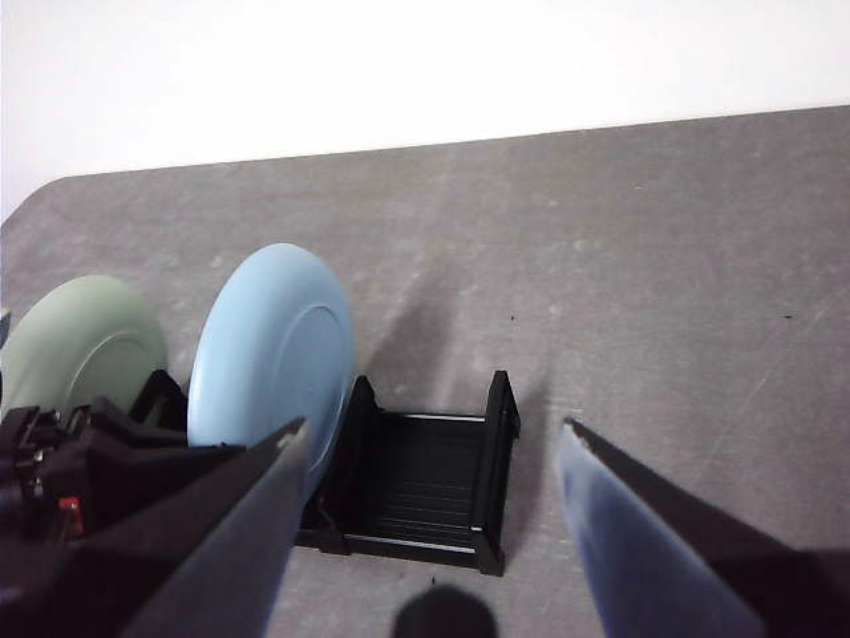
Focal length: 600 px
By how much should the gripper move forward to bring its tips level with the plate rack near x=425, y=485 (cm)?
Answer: 26.8
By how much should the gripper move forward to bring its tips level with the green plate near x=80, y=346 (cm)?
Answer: 26.3
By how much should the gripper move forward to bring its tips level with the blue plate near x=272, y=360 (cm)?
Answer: 17.7
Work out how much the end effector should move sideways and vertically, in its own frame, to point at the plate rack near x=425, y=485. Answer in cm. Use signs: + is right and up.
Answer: [-0.7, -21.6]
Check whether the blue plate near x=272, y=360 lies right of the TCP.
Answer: No.
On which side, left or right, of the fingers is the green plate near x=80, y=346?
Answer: left
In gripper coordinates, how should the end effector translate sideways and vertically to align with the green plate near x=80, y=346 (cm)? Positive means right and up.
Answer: [-24.3, -9.5]
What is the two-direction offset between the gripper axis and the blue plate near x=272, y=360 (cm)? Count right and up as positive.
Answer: [-8.7, -6.6]
